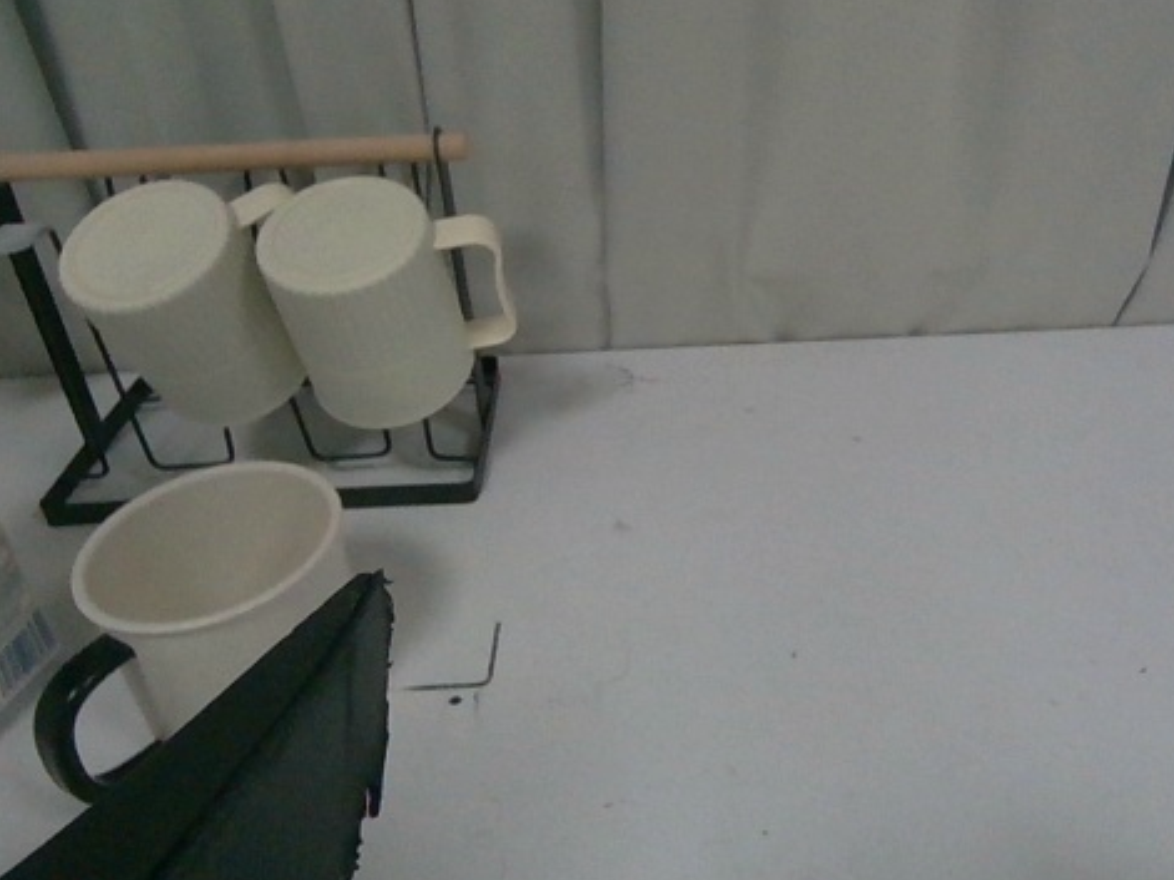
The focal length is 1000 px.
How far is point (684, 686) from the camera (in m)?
0.410
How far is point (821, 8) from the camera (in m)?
0.511
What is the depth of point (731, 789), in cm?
36.9
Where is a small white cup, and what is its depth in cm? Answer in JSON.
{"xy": [220, 557], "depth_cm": 41.3}
